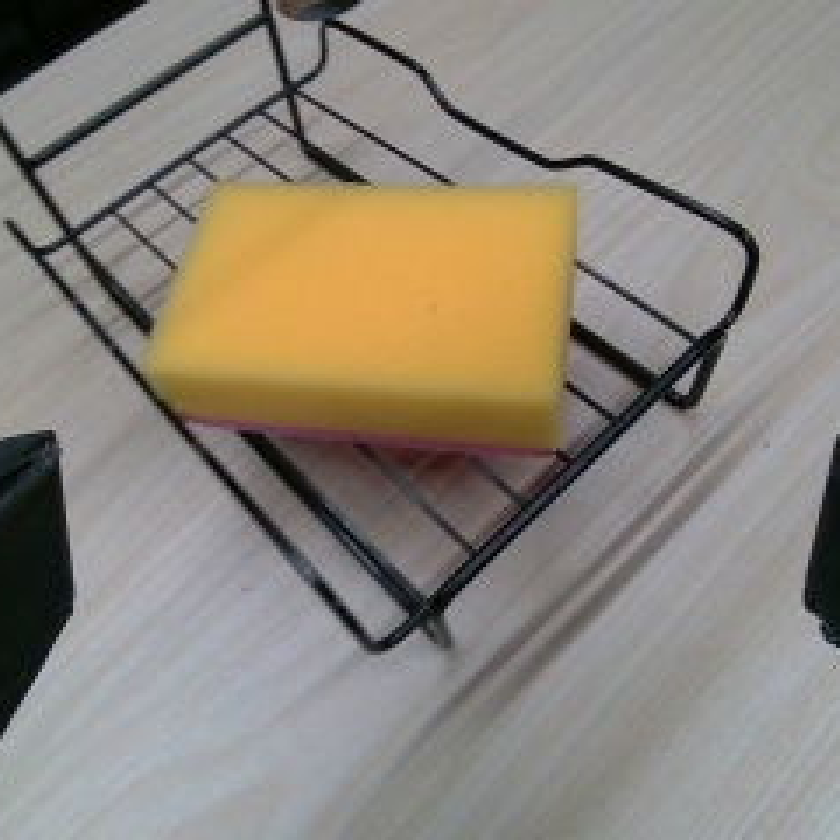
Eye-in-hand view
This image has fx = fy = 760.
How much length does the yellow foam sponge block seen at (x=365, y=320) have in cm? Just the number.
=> 10.9
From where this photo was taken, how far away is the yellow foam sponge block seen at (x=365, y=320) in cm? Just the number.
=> 19.8
